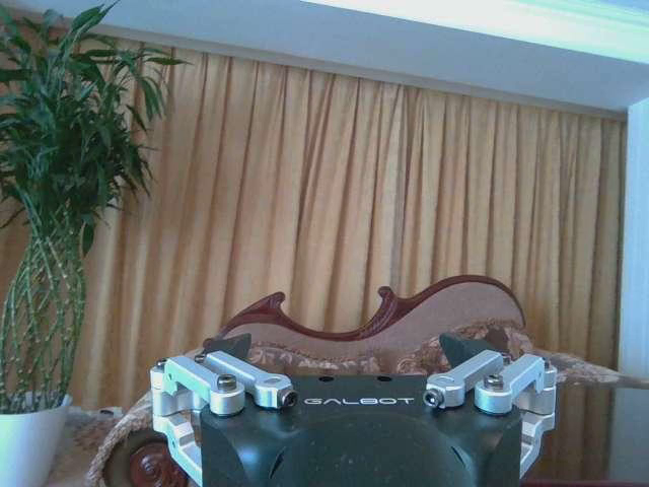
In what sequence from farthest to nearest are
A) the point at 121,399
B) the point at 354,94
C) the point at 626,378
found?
the point at 354,94 > the point at 121,399 > the point at 626,378

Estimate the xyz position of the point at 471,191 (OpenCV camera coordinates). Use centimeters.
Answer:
(102.3, -40.7, 281.7)

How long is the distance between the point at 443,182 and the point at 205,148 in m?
1.620

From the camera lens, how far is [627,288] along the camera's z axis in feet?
7.953

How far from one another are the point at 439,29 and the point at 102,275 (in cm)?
232.0

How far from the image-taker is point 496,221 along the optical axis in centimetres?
282.2

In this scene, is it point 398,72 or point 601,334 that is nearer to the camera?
point 398,72

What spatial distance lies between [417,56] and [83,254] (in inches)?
81.89

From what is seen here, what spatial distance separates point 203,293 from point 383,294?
3.761ft

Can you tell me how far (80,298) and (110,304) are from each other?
22.04 inches

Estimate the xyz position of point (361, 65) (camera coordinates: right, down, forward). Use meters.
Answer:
(0.220, -1.143, 2.480)

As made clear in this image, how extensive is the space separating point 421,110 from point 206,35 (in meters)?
1.470

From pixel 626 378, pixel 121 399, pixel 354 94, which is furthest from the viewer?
pixel 354 94

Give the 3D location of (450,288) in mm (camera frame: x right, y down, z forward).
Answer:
(676, 216, 2167)

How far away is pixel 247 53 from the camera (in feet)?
8.358

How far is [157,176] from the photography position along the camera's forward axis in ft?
8.081

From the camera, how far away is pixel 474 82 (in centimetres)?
252.7

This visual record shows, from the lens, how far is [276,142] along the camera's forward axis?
8.603 feet

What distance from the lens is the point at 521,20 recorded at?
6.496 feet

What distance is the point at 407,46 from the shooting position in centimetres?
218.1

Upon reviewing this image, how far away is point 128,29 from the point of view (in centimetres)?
239.8

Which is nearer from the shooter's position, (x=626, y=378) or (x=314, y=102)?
(x=626, y=378)

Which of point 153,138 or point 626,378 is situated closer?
point 626,378
